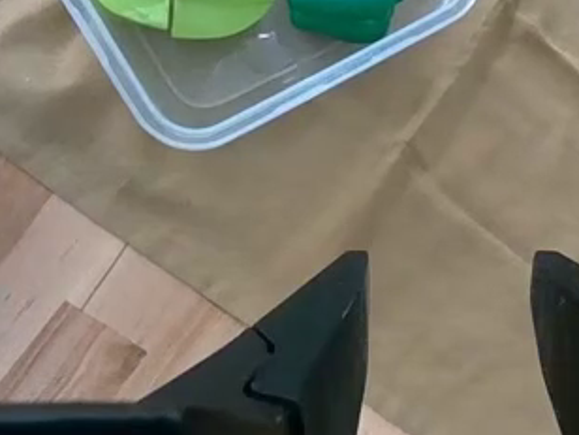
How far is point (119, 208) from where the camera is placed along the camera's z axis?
306mm

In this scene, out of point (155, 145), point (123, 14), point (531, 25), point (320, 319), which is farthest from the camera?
point (531, 25)

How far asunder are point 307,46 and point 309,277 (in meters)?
0.12

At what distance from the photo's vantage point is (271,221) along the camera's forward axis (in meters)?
0.32

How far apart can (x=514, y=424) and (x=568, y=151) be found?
160 mm

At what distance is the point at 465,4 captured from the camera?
0.27 m

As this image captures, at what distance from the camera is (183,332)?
307 millimetres

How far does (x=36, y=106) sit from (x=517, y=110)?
25.0 centimetres

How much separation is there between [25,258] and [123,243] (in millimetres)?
41

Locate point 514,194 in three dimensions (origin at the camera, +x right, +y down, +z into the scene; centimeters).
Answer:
(12.9, -1.3, 33.4)

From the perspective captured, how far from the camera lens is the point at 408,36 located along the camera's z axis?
26.4 centimetres

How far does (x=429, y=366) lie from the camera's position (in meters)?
0.32

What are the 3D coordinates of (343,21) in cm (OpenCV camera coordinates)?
(2.7, -9.7, 29.7)

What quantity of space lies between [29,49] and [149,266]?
0.11 m

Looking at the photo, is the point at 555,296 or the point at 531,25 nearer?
the point at 555,296

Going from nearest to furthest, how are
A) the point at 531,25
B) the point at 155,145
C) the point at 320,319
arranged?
the point at 320,319 < the point at 155,145 < the point at 531,25

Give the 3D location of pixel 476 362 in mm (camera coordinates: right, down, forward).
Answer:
(102, 79, 326)

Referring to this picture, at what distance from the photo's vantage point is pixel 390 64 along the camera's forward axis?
1.073 ft

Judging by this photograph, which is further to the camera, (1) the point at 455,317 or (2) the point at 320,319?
(1) the point at 455,317

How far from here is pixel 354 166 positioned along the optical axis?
1.055 feet

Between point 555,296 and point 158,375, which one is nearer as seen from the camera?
point 555,296

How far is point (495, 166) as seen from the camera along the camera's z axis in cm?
33.3

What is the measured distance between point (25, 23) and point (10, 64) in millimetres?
21
